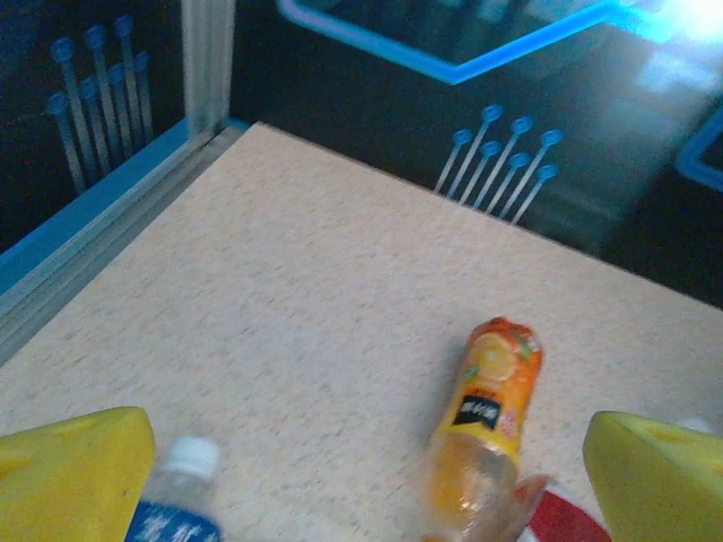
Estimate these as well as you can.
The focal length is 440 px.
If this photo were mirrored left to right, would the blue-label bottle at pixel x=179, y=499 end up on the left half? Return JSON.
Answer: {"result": "no"}
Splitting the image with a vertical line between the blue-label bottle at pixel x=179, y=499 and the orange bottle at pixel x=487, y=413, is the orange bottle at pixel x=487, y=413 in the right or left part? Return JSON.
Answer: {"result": "right"}
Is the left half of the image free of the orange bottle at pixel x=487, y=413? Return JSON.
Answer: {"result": "yes"}
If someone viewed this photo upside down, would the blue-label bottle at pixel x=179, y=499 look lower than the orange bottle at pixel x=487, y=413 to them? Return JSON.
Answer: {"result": "no"}
